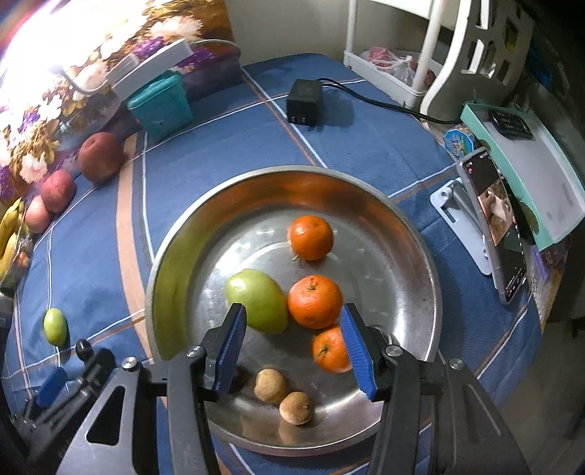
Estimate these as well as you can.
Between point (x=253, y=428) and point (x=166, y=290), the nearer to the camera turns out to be point (x=253, y=428).
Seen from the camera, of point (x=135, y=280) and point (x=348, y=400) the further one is point (x=135, y=280).
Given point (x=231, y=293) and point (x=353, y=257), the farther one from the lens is point (x=353, y=257).
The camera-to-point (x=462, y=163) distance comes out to 15.0 centimeters.
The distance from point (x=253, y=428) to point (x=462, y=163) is 28.5 centimeters.
